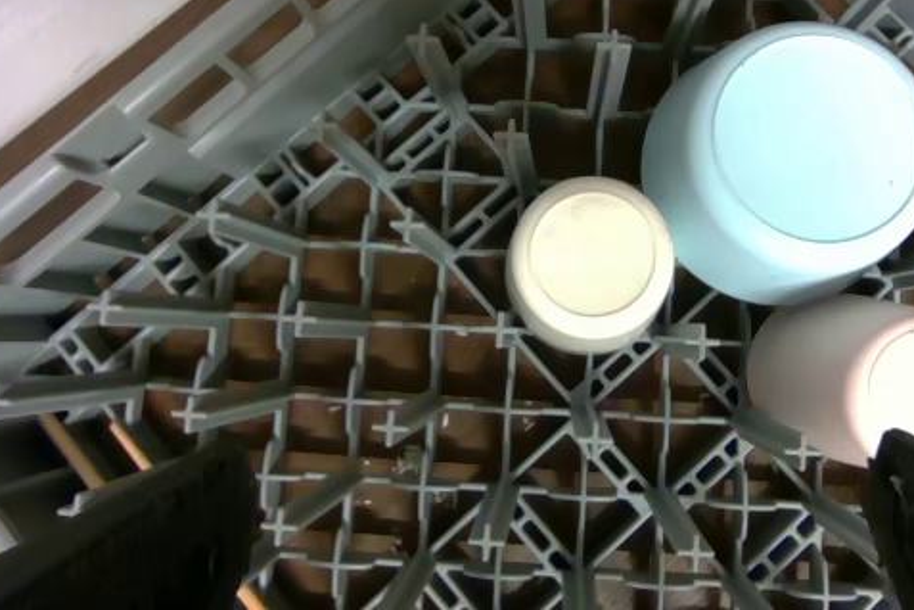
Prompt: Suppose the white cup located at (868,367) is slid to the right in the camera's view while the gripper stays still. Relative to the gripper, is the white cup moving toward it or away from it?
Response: away from it

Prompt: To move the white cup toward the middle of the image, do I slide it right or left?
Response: left

